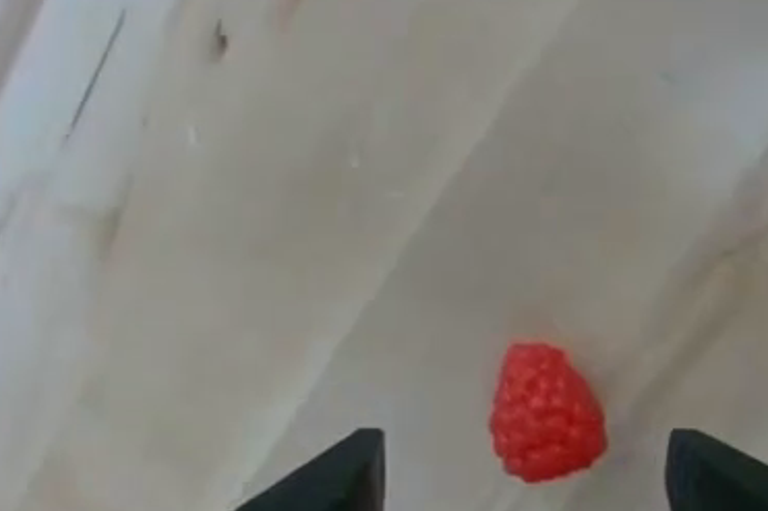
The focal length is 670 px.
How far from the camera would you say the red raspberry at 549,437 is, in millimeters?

134

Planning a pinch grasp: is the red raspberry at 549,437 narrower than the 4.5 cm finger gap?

yes

